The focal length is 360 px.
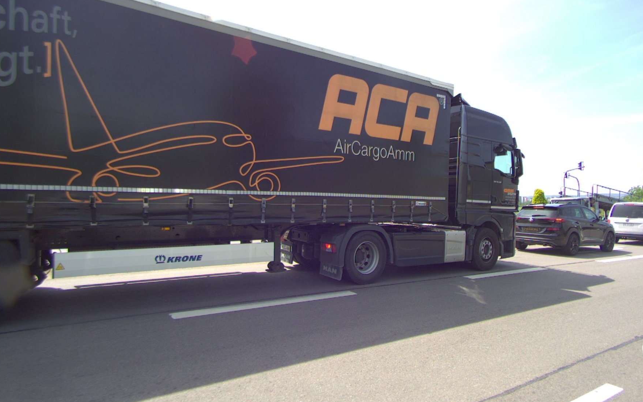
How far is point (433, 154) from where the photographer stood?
298 inches

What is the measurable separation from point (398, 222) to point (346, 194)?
326 cm

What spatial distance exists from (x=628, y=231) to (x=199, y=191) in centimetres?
1897

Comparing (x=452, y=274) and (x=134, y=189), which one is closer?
(x=134, y=189)

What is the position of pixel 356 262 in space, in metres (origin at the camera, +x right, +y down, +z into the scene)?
(0.65, 1.09, 6.71)

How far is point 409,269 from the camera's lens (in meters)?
8.15

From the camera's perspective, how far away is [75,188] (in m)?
4.22

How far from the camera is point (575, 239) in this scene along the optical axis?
12256mm

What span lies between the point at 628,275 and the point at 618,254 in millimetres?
4608

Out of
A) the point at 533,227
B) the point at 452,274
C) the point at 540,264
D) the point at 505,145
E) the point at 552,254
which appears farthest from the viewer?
the point at 533,227

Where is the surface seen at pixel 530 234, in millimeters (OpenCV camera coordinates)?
(7018, 1077, 12217)

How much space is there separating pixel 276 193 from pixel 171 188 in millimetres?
1582

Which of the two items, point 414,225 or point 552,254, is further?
point 552,254

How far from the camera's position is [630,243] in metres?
15.1

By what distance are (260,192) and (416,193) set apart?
11.3ft

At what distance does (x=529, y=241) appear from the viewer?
1300 centimetres

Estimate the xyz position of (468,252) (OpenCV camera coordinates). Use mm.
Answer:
(3385, 1131, 8335)

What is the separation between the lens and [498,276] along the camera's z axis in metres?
7.64

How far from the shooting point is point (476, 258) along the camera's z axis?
843 cm

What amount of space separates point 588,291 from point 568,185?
3233cm

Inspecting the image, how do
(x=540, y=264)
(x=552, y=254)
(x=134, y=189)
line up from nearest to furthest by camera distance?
(x=134, y=189) → (x=540, y=264) → (x=552, y=254)

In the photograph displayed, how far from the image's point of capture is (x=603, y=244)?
13353mm

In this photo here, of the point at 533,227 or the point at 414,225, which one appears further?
the point at 533,227
